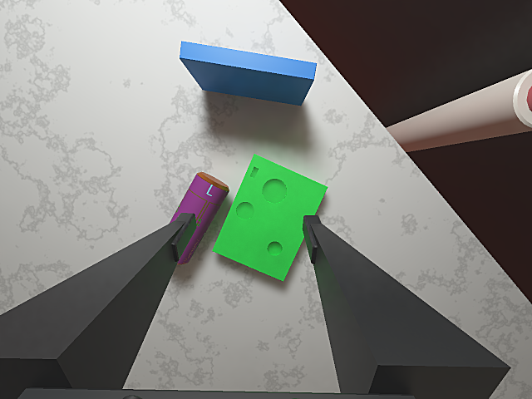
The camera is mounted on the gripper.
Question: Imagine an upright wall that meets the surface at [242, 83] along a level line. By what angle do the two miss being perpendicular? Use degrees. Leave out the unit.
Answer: 90

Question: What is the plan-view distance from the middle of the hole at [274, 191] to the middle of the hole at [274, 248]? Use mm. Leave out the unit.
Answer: 88

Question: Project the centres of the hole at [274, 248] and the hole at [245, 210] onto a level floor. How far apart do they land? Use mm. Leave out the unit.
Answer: 73

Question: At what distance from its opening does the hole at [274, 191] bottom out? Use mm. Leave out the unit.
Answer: 4

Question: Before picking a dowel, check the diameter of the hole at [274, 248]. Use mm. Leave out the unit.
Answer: 22

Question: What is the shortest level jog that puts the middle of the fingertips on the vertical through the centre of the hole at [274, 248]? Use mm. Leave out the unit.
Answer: 85

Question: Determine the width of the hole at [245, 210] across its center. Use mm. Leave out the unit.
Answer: 27

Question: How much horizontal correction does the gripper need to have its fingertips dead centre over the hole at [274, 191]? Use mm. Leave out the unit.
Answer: 24

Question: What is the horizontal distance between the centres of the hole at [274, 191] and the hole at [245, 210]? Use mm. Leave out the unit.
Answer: 53

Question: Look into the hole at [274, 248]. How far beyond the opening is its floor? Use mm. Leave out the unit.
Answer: 8

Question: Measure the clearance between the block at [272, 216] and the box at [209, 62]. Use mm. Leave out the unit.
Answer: 84

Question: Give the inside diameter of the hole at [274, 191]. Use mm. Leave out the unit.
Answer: 37

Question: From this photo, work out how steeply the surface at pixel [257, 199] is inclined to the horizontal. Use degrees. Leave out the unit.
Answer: 0

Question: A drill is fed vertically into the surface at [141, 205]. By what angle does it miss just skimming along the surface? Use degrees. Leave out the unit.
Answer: 90

